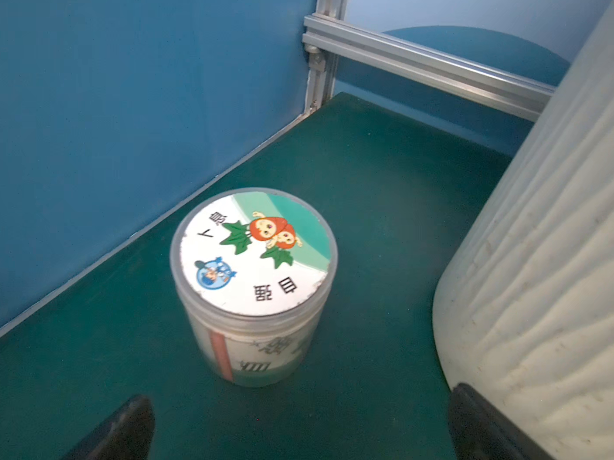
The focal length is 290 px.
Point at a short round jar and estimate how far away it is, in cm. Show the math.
Location: (253, 282)
Opposite edges: (186, 311), (337, 253)
Apparent size = √((337 - 186)² + (311 - 253)²) = 162 px
Real size ≈ 7.5 cm
Depth = focal length · real size / apparent size = 290 · 7.5 / 162 = 13.4 cm
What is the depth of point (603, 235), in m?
0.102
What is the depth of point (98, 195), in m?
0.238
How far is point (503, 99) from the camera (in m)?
0.326
